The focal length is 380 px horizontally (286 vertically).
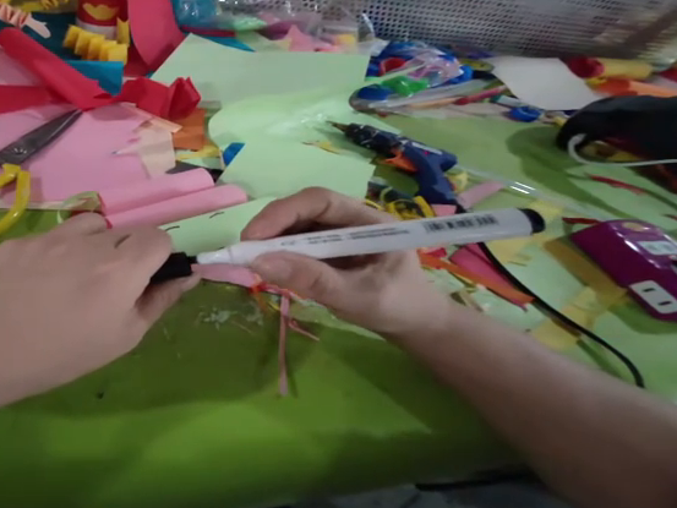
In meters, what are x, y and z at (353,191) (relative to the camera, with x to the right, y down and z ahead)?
(0.013, -0.062, 0.323)

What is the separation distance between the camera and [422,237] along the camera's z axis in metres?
0.184

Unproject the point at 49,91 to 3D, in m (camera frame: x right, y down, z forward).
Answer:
(-0.229, -0.180, 0.246)

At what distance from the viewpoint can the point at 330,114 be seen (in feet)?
1.450

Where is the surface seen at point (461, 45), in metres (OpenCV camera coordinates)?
(0.207, -0.465, 0.734)

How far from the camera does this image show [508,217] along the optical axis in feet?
0.620

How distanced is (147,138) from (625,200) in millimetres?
520

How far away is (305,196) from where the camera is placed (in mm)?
181

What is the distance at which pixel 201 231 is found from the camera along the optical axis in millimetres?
232

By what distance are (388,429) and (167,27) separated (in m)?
0.513

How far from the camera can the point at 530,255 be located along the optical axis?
16.85 inches

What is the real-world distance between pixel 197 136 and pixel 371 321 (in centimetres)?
24.3

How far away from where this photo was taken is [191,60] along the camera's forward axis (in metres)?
0.368

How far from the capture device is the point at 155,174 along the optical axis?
0.879 feet

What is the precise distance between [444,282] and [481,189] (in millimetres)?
169

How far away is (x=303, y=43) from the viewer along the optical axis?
453mm

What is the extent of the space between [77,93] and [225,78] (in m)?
0.175
